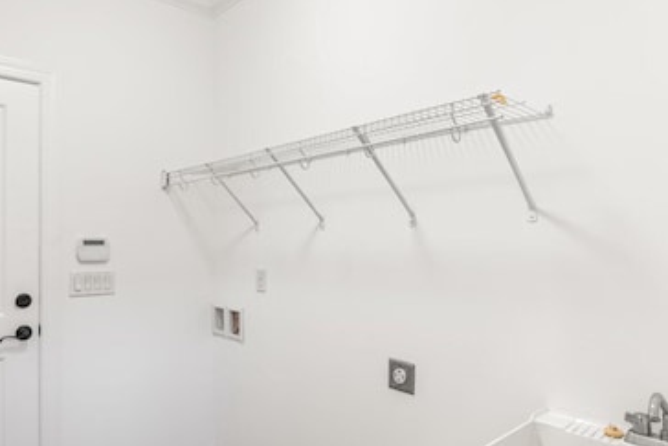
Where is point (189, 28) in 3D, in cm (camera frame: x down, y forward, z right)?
(-112, 282, -84)

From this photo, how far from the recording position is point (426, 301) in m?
1.83

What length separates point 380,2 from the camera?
2.02 metres

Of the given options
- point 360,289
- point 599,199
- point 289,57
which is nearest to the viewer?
point 599,199

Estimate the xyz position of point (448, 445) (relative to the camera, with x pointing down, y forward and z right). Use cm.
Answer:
(78, 174, 39)

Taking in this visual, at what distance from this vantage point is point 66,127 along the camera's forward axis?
2289 mm

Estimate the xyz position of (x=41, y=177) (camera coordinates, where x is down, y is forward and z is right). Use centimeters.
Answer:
(-21, 217, -137)

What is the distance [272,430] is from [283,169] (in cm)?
131

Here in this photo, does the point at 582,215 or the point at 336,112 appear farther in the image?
the point at 336,112

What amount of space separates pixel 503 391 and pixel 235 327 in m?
1.52

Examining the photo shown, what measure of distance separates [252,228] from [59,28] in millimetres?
1345

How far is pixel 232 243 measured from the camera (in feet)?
8.95

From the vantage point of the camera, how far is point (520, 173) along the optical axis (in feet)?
5.18

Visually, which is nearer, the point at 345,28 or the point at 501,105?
the point at 501,105

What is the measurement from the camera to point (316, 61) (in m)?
2.29

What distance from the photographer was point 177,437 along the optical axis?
2640 millimetres

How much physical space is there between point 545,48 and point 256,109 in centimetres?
147

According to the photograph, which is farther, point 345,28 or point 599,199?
point 345,28

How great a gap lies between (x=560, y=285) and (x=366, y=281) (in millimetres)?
740

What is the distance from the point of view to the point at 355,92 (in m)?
2.11

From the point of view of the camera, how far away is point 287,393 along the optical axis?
2.35m

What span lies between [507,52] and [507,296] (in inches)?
30.7

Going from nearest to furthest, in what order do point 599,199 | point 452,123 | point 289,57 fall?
point 599,199 < point 452,123 < point 289,57
